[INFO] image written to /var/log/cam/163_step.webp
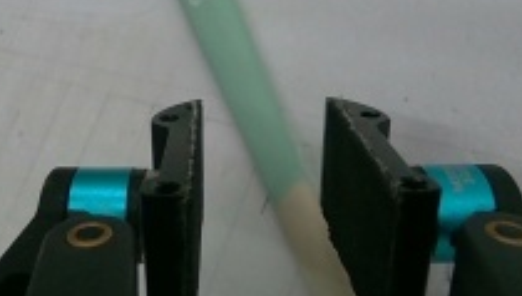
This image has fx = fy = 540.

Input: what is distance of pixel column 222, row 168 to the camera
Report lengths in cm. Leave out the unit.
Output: 13.8
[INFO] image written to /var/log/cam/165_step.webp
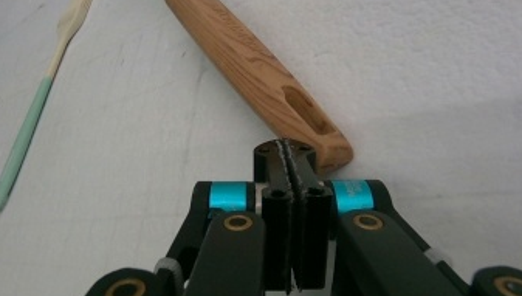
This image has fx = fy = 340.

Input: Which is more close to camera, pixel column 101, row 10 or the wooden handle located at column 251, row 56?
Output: wooden handle located at column 251, row 56
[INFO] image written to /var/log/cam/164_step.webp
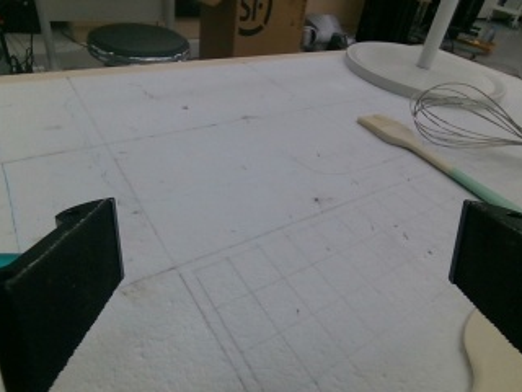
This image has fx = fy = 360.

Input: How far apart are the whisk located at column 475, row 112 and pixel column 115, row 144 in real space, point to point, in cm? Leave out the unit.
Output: 38.8
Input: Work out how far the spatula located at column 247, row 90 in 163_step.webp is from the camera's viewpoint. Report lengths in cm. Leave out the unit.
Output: 14.2
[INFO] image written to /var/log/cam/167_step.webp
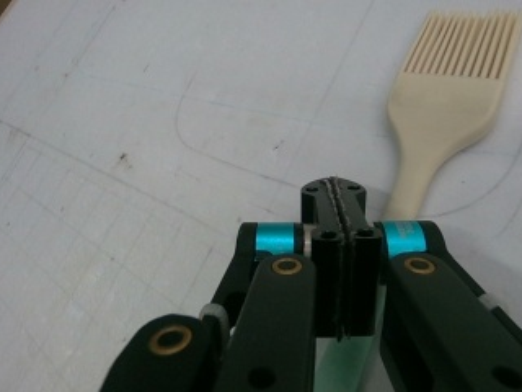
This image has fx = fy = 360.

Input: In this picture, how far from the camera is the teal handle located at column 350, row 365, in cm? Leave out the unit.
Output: 8.2
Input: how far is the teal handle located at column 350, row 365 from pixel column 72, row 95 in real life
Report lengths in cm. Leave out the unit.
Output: 23.3
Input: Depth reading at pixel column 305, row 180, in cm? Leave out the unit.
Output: 12.2
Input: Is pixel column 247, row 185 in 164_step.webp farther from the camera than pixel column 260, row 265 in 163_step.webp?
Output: Yep.
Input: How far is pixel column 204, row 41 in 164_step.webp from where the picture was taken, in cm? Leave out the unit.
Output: 179.4
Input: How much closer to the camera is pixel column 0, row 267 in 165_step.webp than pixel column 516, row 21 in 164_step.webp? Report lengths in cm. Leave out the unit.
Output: 349.8
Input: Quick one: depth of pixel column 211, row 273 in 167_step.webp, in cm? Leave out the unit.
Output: 12.8
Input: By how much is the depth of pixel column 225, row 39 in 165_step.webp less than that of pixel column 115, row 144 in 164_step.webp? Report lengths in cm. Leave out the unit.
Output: 13.4
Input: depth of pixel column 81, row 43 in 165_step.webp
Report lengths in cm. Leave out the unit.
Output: 26.6
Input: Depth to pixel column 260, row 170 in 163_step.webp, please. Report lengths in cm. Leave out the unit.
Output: 13.3
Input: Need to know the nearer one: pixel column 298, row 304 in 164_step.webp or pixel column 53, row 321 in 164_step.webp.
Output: pixel column 53, row 321 in 164_step.webp
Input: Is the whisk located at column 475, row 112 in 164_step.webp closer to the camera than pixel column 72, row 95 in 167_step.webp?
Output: Nope.
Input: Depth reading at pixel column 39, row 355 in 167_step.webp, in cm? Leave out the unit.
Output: 15.8
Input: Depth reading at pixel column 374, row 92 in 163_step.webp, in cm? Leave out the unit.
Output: 12.7
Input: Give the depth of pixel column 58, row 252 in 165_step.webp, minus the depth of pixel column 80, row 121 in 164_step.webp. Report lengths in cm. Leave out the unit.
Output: -10.1
